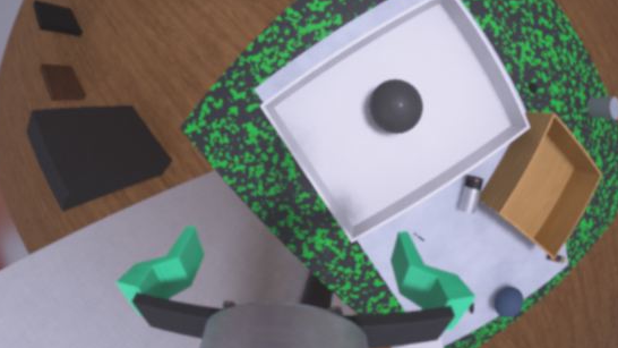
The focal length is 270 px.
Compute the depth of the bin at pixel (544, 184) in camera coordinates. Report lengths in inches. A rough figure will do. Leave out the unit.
12

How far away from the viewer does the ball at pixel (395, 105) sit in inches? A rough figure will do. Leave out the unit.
11

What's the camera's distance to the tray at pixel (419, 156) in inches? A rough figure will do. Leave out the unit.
13

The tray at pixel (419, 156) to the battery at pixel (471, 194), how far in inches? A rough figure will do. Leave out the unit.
4

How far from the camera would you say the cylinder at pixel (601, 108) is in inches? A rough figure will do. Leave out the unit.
9

